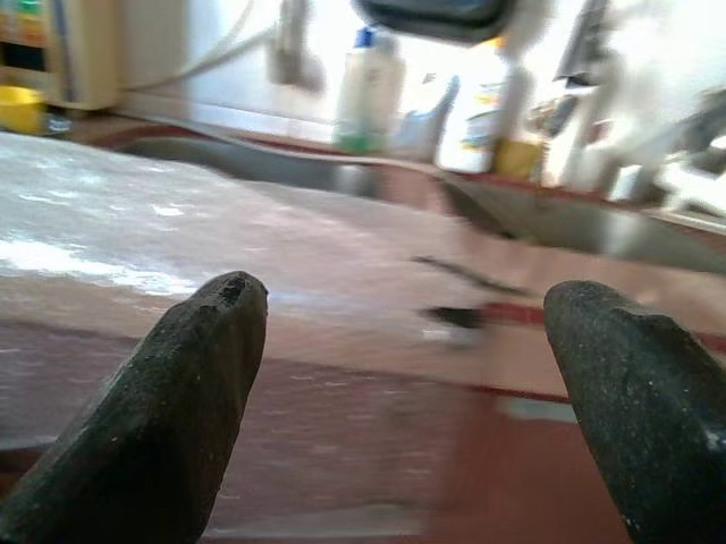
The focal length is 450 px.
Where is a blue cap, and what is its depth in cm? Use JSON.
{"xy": [364, 39], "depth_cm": 74.0}
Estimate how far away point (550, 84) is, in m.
0.781
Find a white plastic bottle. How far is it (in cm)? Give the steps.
Location: (470, 135)
Opposite edges: (461, 171), (488, 41)
Size in pixels = sqrt((488 - 461)^2 + (171 - 41)^2) = 133 px
Real size ≈ 21.3 cm
Depth = focal length * real size / size in pixels = 450 * 21.3 / 133 = 72.1 cm
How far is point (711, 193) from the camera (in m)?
0.650
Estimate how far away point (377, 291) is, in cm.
33.3
